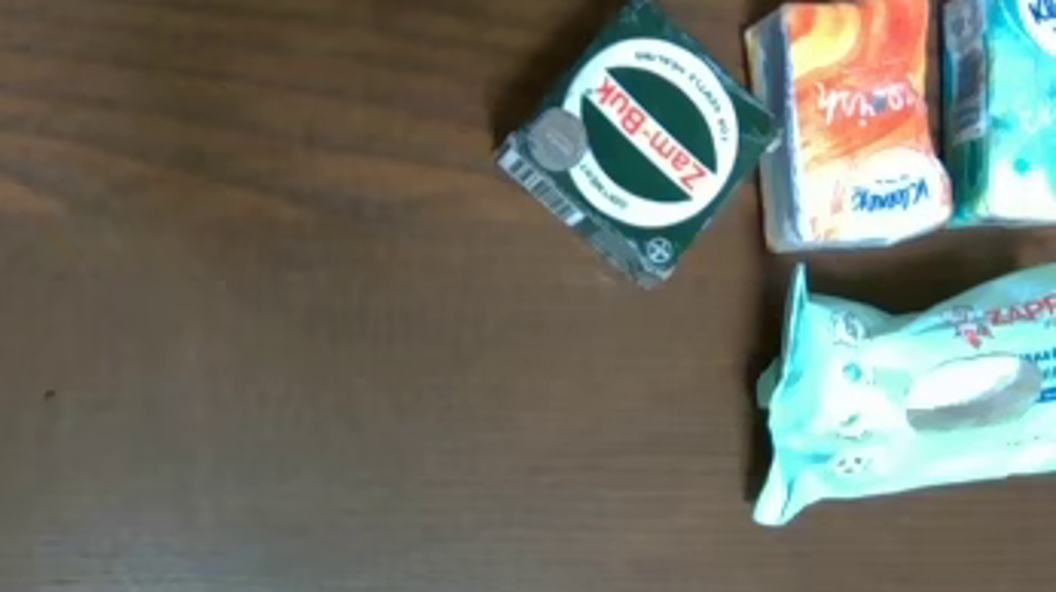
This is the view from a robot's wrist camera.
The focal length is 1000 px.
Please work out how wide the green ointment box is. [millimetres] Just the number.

59

